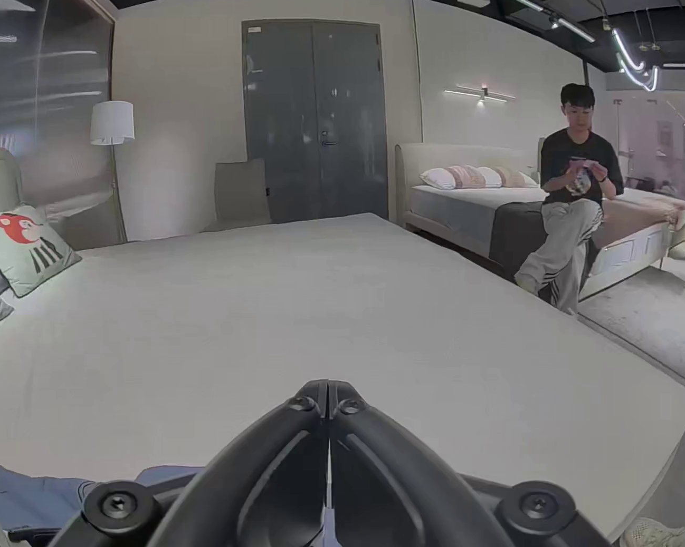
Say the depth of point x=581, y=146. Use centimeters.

About 111.5cm.

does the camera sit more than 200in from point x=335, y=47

No.

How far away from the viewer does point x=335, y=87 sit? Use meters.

About 2.606m.

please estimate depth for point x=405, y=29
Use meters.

About 2.512m.

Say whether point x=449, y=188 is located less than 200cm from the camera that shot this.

No.

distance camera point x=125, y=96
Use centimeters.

About 205.1cm.

